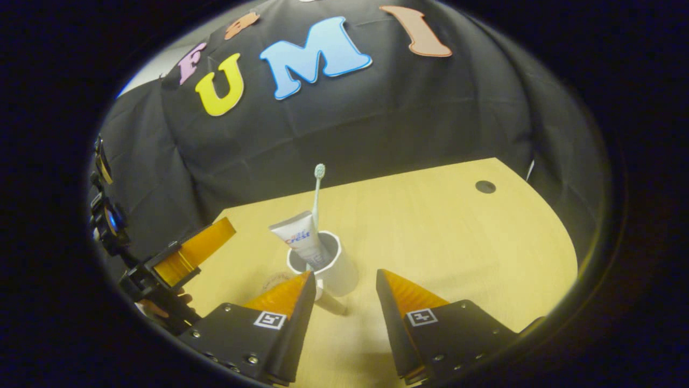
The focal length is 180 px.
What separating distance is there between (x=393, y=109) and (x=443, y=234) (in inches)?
16.29

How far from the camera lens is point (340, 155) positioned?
1.840ft

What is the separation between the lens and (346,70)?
378 millimetres

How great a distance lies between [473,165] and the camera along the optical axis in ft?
1.384

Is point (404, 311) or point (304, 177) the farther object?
point (304, 177)

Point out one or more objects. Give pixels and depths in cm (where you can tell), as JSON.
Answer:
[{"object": "pale toothbrush", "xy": [316, 192]}, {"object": "wooden desktop", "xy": [457, 226], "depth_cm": 27.4}, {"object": "toothpaste tube", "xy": [300, 237], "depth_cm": 17.5}, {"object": "white cup", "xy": [334, 269], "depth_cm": 19.3}]

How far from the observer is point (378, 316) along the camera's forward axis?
0.616ft

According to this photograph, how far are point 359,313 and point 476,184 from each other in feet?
1.369

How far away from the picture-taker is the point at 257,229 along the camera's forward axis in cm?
45.1

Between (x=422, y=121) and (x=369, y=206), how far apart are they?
1.134 feet

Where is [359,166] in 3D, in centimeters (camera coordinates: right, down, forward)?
(4.9, -12.3, 57.8)

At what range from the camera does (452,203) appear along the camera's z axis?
0.327m

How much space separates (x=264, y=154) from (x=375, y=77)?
493 mm

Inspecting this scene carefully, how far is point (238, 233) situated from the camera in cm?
45.9

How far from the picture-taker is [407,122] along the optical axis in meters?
0.459

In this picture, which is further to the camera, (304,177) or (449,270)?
(304,177)

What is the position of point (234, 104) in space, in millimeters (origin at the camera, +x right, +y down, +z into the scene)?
(-421, -408, 463)

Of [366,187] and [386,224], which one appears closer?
[386,224]
